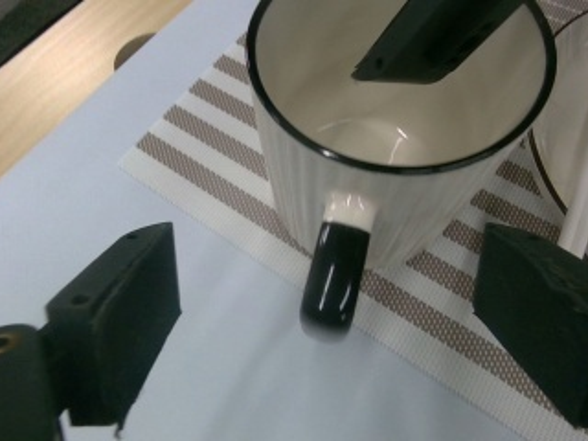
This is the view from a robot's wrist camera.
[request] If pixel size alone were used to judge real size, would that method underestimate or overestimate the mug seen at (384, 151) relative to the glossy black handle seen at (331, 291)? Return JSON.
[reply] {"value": "underestimate"}
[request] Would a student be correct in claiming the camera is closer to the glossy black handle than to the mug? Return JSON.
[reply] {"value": "yes"}
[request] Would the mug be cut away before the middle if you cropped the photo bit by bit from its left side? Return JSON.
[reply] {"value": "no"}
